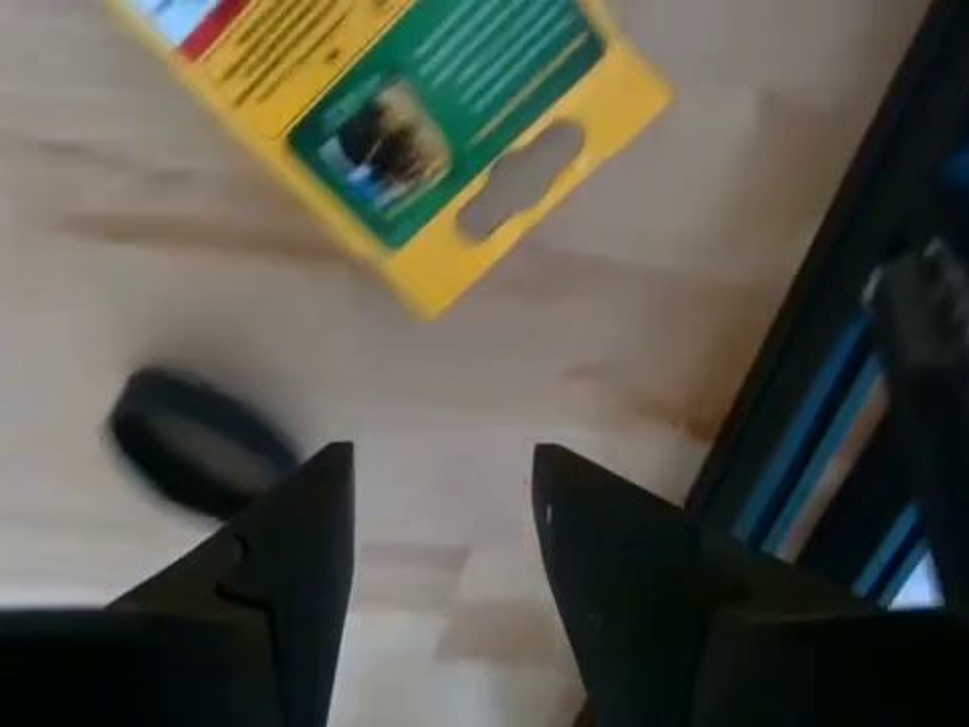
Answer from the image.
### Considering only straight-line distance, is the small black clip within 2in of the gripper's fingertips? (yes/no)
no

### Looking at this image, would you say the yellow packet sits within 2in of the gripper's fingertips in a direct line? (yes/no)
no

